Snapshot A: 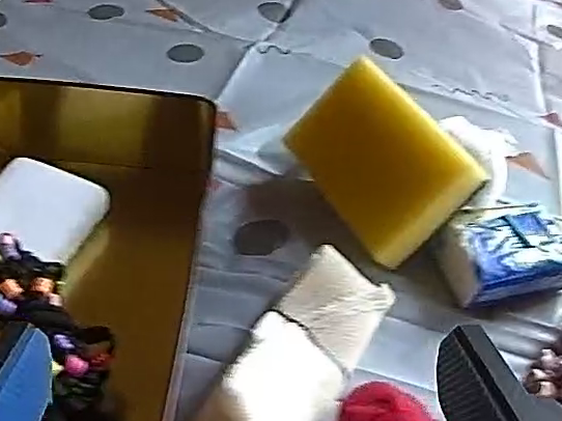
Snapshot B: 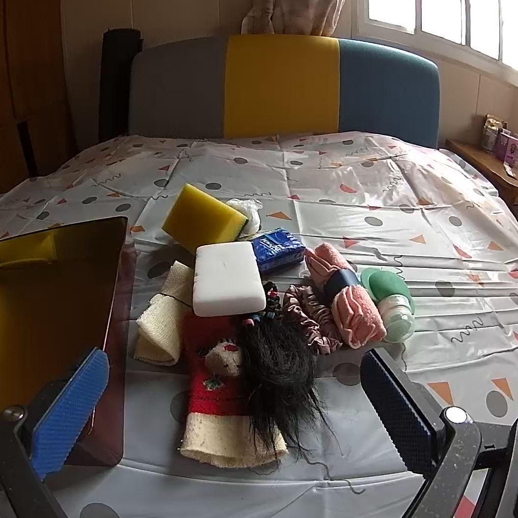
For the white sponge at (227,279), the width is 5.7 centimeters.
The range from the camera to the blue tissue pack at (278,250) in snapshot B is 33.7 centimeters.
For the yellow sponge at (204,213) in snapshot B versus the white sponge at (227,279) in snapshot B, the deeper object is the yellow sponge.
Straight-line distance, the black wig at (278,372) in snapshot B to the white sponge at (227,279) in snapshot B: 9.1 centimeters.
